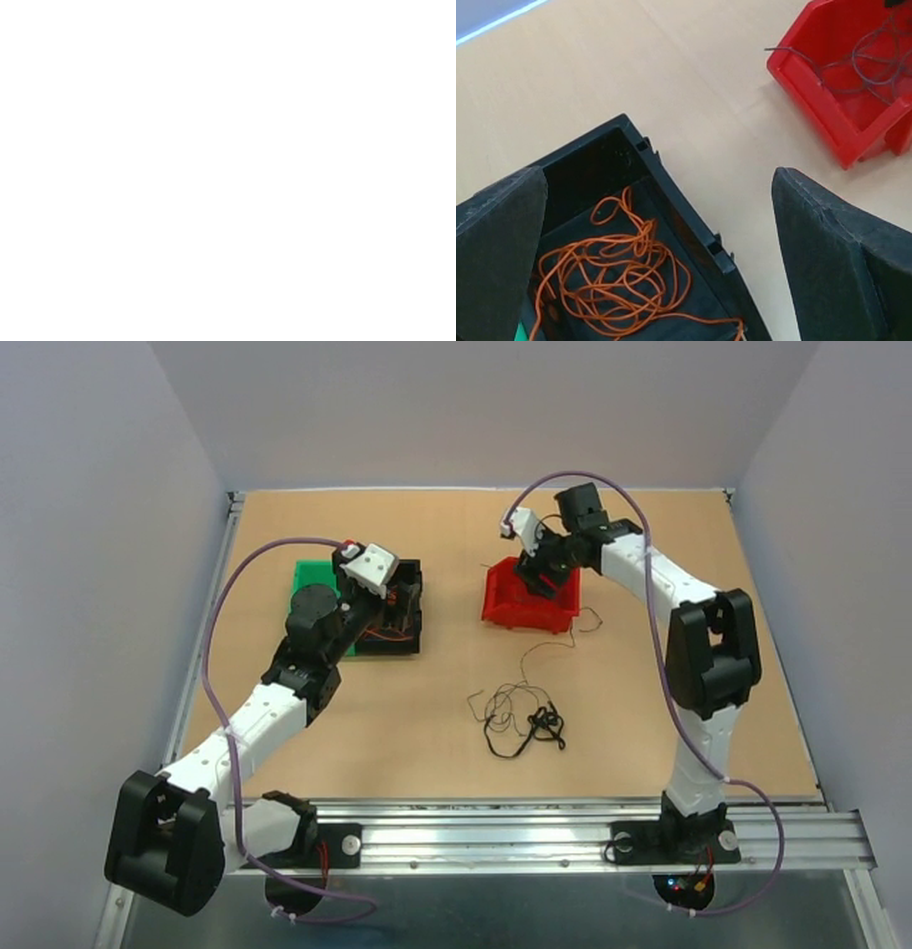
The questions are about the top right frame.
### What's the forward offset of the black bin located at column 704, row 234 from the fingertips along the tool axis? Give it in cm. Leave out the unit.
4.8

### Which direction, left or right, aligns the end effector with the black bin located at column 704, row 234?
right

